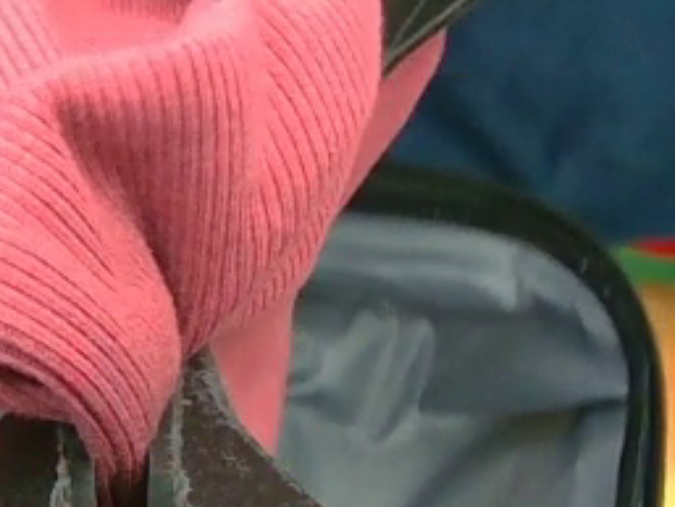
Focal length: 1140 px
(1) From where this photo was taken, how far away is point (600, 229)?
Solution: around 43.1 cm
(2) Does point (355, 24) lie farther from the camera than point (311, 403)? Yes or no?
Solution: no
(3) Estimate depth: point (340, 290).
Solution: around 44.5 cm
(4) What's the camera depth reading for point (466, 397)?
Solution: around 46.3 cm
